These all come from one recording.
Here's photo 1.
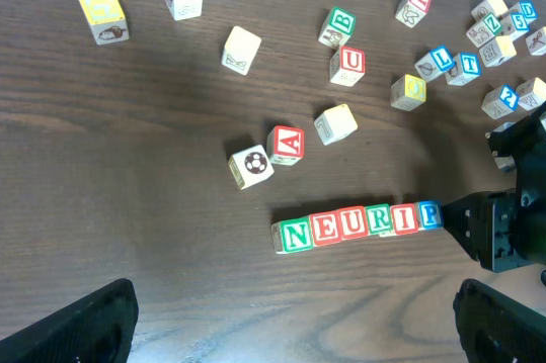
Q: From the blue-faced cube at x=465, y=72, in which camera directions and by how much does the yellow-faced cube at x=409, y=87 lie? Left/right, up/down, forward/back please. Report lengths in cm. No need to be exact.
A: 9 centimeters left, 3 centimeters down and 4 centimeters back.
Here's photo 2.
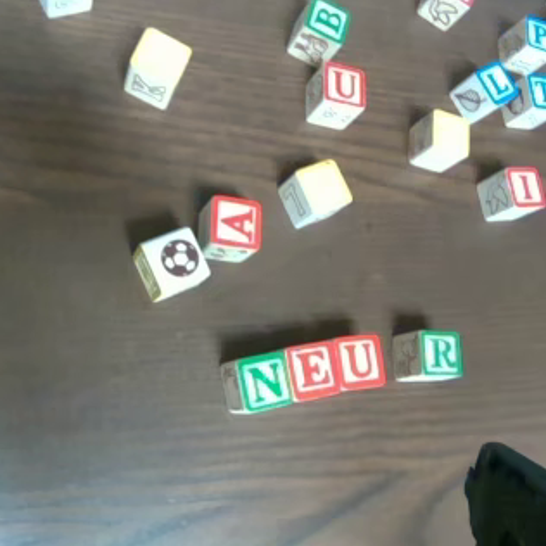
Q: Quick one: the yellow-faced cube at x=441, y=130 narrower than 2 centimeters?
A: No.
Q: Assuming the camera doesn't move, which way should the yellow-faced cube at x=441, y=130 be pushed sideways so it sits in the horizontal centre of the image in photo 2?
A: Left.
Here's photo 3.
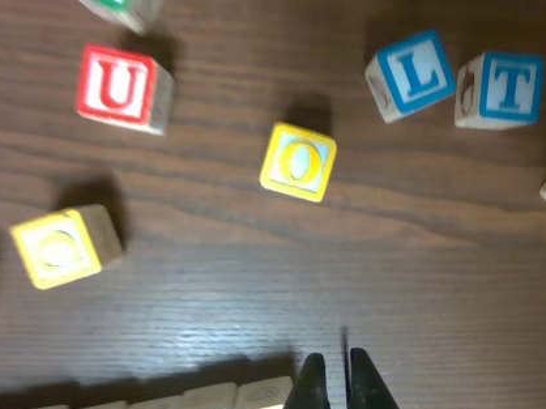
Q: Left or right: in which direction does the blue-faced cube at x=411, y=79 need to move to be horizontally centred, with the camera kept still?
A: Left.
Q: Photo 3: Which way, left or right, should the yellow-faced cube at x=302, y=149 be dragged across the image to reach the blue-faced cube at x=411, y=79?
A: Right.
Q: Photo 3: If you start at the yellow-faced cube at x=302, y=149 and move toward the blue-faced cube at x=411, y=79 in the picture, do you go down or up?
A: Up.
